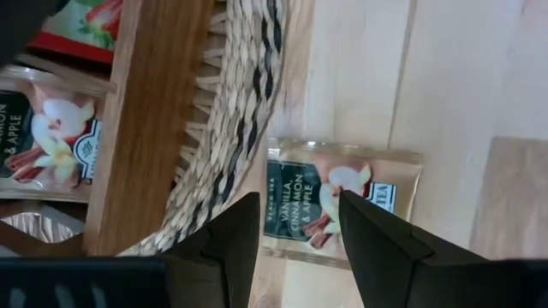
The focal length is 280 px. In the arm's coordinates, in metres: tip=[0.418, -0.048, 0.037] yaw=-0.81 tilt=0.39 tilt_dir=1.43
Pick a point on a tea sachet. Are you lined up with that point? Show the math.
Tea sachet: pixel (298, 198)
Where the gripper would land: (312, 190)
Offset right in the picture ≈ -0.008 m
Offset up in the picture ≈ -0.005 m
Picture right, in the arm's axes = (cos(yaw), sin(yaw)) = (cos(-0.81), sin(-0.81)) = (0.689, -0.724)
Picture up, in the arm's axes = (-sin(yaw), cos(yaw)) = (0.724, 0.689)
Move = offset right × picture right + offset up × picture up = -0.008 × (0.689, -0.724) + (-0.005) × (0.724, 0.689) = (-0.009, 0.002) m
New position = tip + move = (0.418, -0.048) + (-0.009, 0.002) = (0.409, -0.046) m
Length of the move = √((-0.009)² + 0.002²) = 0.009 m
Lined up (within 0.02 m)? 0.009 < 0.02, so yes
